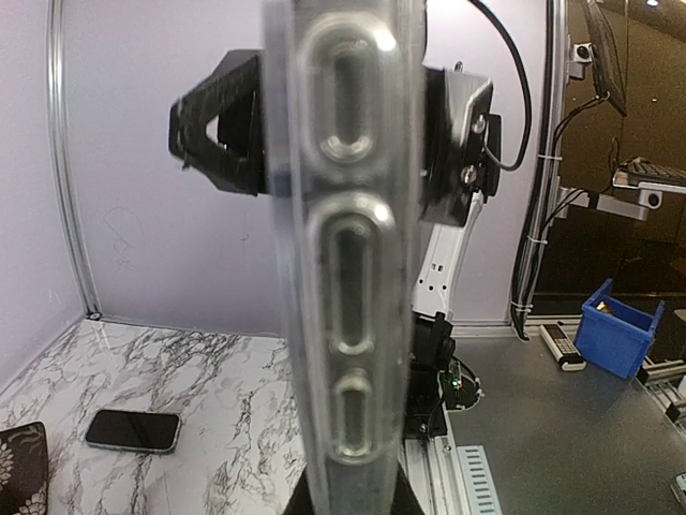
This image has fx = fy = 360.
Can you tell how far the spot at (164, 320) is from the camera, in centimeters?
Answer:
77.7
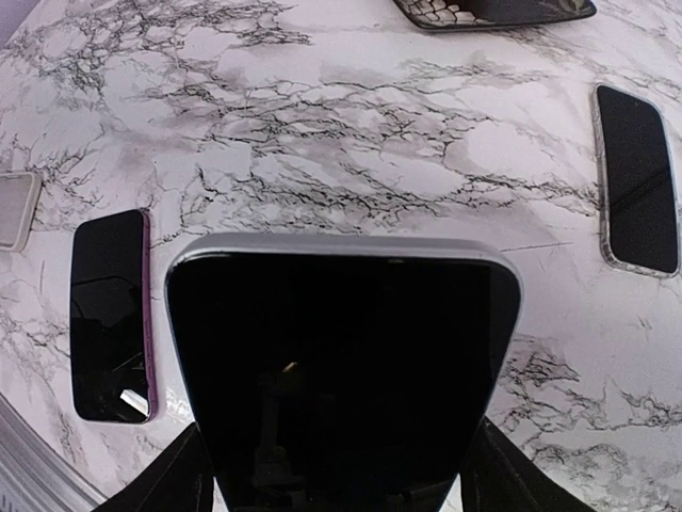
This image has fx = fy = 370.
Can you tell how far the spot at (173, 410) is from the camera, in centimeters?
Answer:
20.4
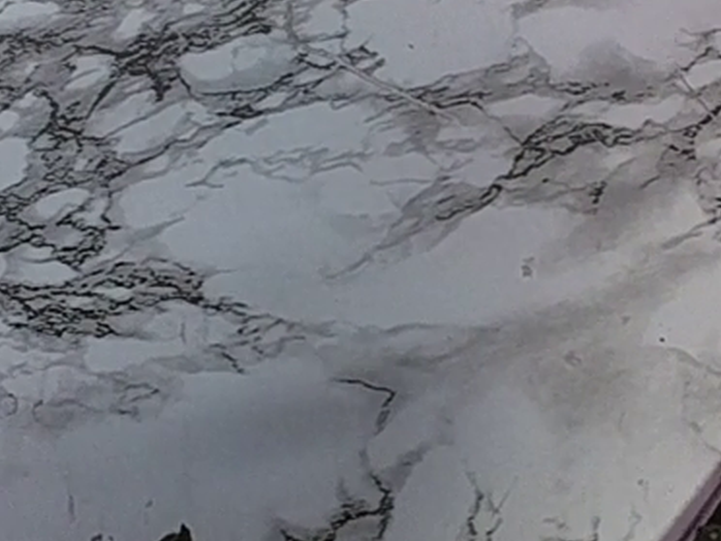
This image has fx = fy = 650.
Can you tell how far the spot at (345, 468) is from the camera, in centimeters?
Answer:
16.7
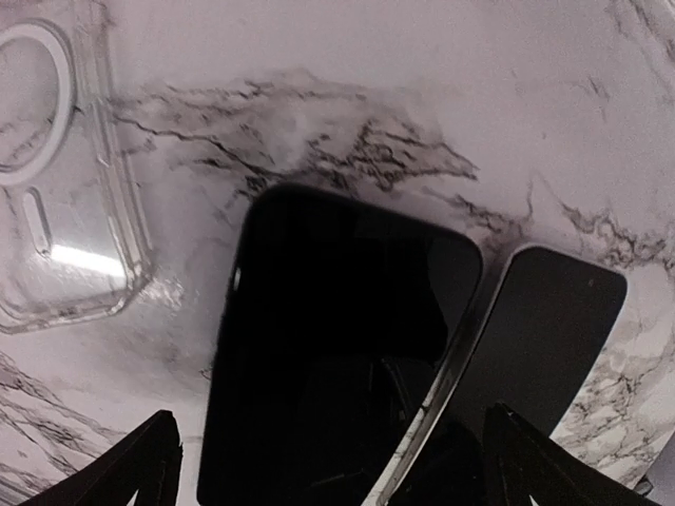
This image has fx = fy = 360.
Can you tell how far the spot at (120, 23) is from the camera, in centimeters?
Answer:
8.2
